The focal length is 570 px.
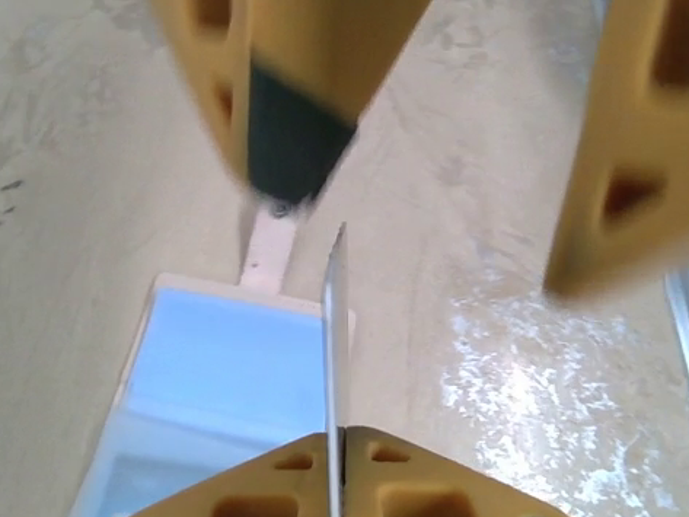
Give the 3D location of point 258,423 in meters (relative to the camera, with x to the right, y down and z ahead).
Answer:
(-0.040, 0.076, 0.262)

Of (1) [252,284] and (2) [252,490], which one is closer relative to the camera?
(2) [252,490]

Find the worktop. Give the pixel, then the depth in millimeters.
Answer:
(5, 192), 307 millimeters

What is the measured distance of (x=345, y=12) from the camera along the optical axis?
8.7 centimetres

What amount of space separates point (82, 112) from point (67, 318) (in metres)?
0.14

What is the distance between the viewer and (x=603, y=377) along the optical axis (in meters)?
0.30

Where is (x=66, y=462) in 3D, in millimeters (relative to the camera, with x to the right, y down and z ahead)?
(-123, 90, 248)

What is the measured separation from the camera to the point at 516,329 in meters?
0.31

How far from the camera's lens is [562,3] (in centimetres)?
44.5

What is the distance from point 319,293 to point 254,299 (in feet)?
0.11

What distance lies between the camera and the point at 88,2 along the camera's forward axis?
0.39 metres

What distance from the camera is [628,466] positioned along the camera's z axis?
0.913ft

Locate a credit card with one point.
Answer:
(338, 316)

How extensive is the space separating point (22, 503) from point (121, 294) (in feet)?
0.33

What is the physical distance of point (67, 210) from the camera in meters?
0.31

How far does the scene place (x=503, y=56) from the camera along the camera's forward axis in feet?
1.34

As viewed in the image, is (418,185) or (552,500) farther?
(418,185)

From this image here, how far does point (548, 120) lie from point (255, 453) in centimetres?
28.4

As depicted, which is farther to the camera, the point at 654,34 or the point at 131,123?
the point at 131,123
